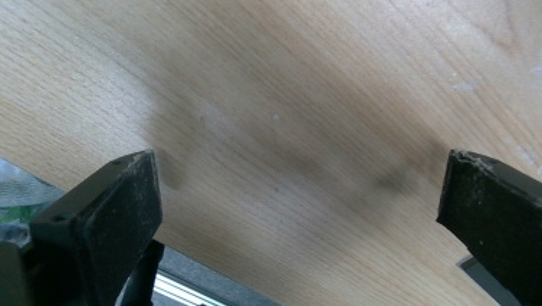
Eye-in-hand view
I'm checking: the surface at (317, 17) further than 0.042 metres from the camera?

Yes.

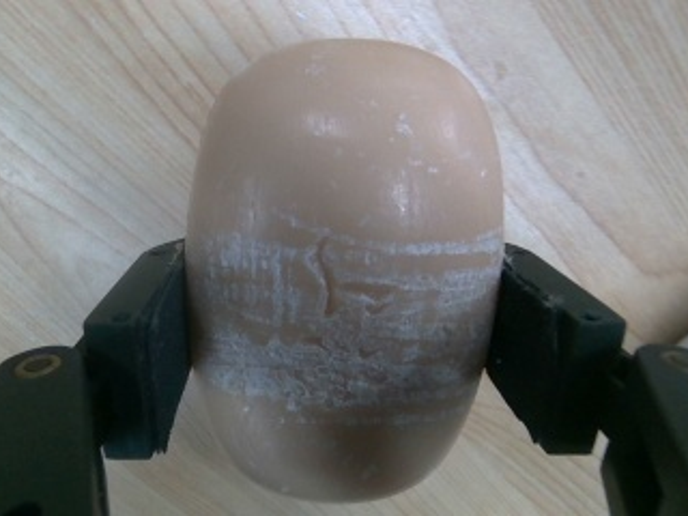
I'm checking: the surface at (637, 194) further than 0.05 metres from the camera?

Yes.

